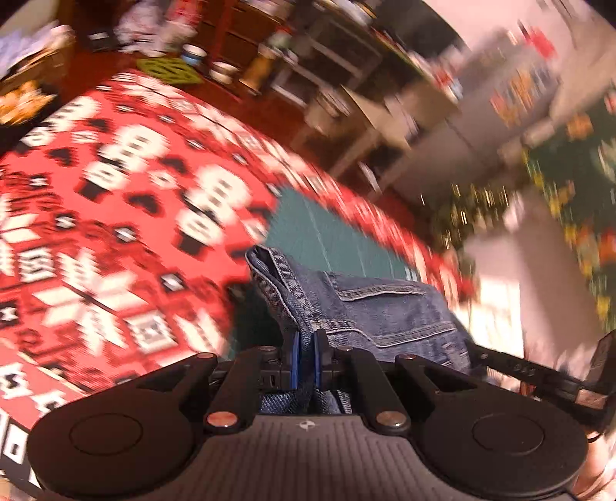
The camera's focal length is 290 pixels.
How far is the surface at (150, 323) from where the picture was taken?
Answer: 8.7 in
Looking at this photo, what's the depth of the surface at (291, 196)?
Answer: 16.2 in
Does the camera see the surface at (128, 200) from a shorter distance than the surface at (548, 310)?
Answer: yep
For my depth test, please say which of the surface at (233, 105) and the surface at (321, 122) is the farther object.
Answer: the surface at (321, 122)
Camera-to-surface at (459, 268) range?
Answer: 57.3 in
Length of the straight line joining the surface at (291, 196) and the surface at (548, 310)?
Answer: 50.6 in
